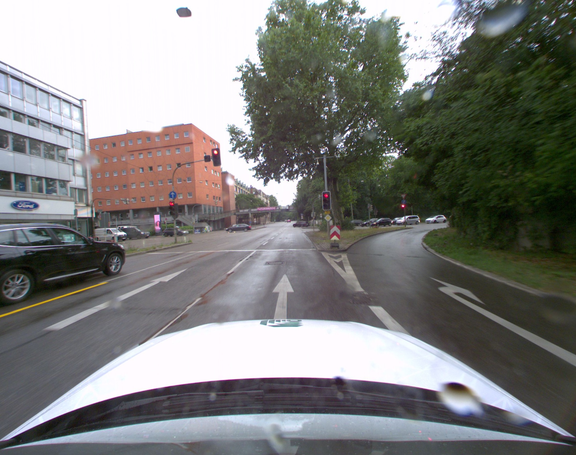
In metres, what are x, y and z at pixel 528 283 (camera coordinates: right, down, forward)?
(5.74, 1.32, 6.38)

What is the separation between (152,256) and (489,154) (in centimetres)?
1423

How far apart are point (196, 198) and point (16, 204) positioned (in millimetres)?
44255

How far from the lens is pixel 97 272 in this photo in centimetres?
726

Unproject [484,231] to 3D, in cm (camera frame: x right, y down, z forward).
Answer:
(865, 15, 1167)

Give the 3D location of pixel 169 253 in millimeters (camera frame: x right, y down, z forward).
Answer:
(-6709, 1422, 14094)

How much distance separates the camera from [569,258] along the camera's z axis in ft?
27.1

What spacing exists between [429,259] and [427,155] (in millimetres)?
5229

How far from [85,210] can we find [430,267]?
3797 cm

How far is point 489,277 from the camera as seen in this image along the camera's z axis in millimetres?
7525

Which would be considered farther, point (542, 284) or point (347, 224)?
point (347, 224)

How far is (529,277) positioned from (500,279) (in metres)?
0.61

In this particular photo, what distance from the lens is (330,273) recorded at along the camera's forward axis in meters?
7.40

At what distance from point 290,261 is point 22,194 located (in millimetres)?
27252

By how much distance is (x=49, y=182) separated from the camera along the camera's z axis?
2584 centimetres

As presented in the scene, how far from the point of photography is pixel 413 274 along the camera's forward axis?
7.79 metres

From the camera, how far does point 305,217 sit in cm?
7121

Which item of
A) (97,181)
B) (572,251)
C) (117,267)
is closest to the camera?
(117,267)

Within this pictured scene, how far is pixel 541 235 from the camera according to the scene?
10404 millimetres

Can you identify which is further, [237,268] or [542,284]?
[237,268]

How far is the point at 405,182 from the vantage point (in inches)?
583

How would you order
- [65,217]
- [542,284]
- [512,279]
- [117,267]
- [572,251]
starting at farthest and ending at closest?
[65,217]
[572,251]
[117,267]
[512,279]
[542,284]

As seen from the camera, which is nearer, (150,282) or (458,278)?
(150,282)
